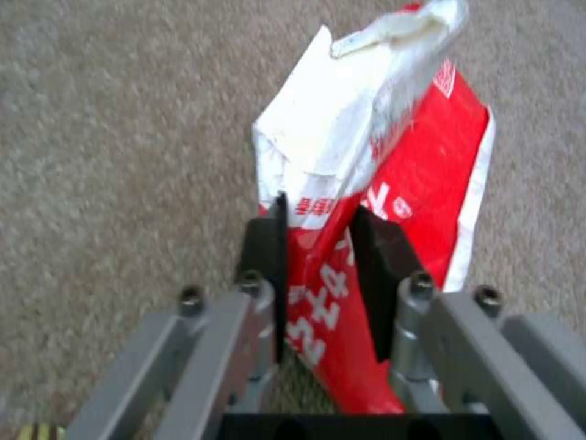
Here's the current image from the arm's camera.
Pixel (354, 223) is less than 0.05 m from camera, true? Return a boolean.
False
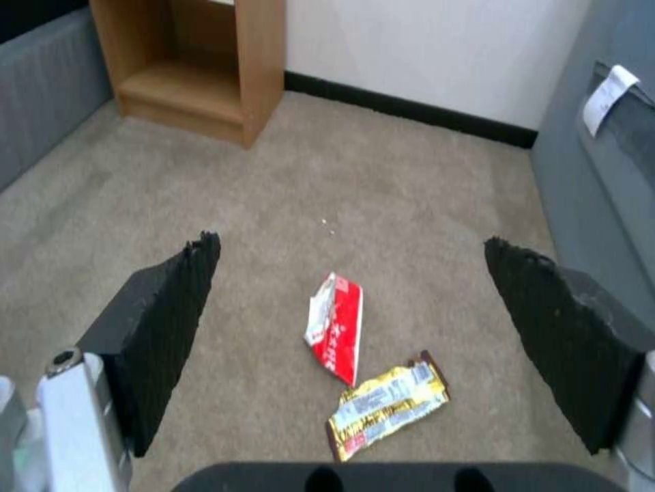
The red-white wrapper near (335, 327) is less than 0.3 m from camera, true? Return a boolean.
False
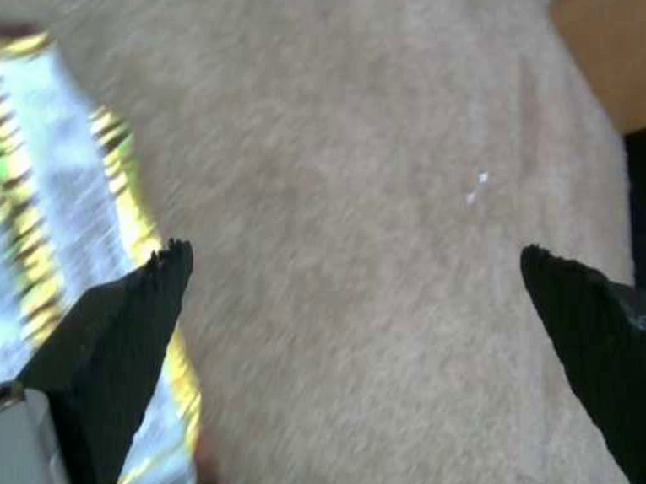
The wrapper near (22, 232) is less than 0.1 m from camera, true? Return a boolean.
False
